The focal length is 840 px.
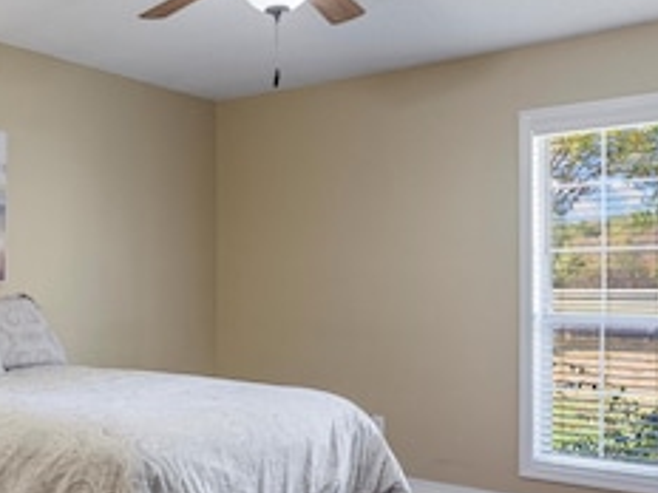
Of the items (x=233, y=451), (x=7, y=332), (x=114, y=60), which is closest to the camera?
(x=233, y=451)

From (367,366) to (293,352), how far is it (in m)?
0.52

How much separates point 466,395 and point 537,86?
1.65 m

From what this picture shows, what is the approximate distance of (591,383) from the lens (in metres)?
4.61

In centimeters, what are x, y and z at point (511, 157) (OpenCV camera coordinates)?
(89, -46, 476)

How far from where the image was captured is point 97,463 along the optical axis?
217cm

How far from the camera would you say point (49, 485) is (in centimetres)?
222

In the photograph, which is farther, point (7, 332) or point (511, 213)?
point (511, 213)

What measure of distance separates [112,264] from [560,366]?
2.44 meters

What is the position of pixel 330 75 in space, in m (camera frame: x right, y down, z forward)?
(-0.03, -1.01, 5.13)

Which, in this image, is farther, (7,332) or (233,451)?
(7,332)

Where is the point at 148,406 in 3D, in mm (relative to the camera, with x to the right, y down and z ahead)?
(-586, 520, 2660)

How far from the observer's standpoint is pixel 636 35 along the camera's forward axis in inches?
177

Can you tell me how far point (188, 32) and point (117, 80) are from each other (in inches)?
35.9

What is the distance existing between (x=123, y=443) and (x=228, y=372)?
3464 millimetres

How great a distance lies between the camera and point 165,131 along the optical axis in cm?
525

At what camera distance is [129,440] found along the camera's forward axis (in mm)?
2202

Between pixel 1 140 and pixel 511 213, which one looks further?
pixel 511 213

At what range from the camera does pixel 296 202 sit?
5406mm

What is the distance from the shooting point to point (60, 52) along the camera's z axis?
434 centimetres

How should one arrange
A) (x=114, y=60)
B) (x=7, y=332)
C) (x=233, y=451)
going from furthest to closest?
(x=114, y=60), (x=7, y=332), (x=233, y=451)

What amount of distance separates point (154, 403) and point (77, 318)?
6.54 ft

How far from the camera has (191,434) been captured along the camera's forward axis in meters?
2.38
